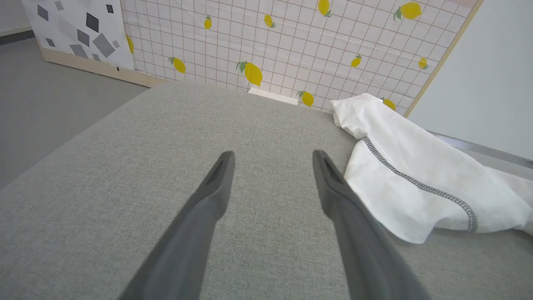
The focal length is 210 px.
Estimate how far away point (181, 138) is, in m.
0.278
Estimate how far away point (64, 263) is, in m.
0.148
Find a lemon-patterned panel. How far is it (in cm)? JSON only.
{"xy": [291, 41], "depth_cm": 79.8}
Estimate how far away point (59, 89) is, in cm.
93.2
